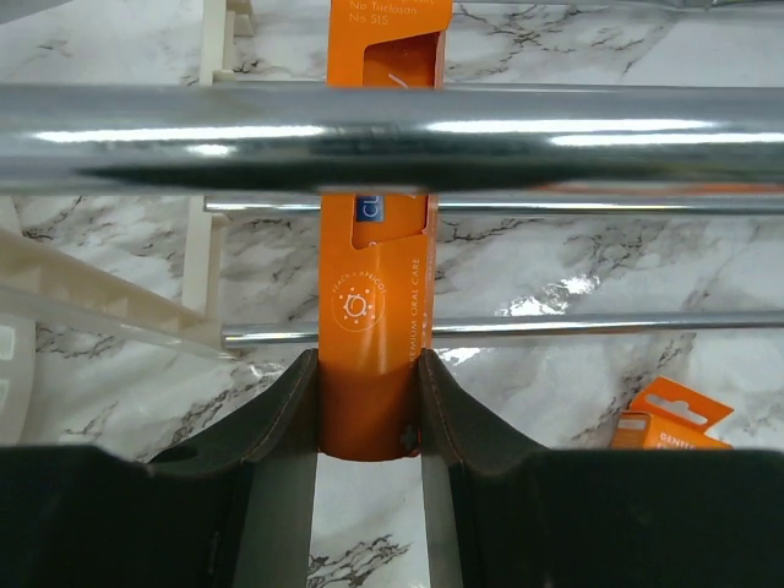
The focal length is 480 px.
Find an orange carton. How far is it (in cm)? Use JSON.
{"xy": [668, 417], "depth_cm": 21.0}
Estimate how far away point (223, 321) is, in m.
0.228
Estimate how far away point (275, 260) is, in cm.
23.5
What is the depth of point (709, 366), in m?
0.233
